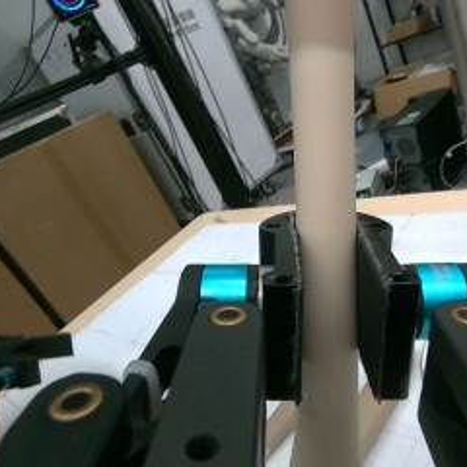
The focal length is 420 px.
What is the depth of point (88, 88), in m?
2.25
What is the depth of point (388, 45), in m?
2.87
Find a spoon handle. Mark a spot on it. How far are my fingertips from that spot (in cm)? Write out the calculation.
Where the fingertips would meet: at (312, 257), depth ≈ 11.2 cm
Spoon handle: at (323, 117), depth ≈ 8.9 cm
Forward = object depth − fingertip depth = 8.9 − 11.2 = -2.3 cm
Right of the fingertips ≈ 0.1 cm
Down from the fingertips ≈ -3.1 cm
Total distance = √(forward² + right² + down²) = √((-2.3)² + 0.1² + (-3.1)²) = 3.9 cm
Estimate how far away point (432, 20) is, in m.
2.65
